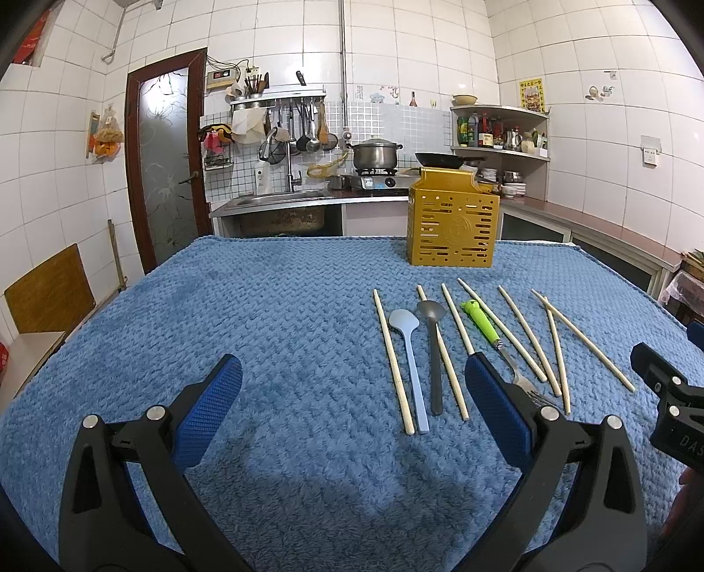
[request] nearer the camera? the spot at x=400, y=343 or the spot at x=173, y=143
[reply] The spot at x=400, y=343
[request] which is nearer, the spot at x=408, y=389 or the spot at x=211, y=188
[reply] The spot at x=408, y=389
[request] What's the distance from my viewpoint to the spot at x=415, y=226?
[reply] 42.8 centimetres
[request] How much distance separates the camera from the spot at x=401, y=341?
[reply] 27.0 centimetres
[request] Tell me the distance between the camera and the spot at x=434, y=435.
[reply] 16.5 centimetres
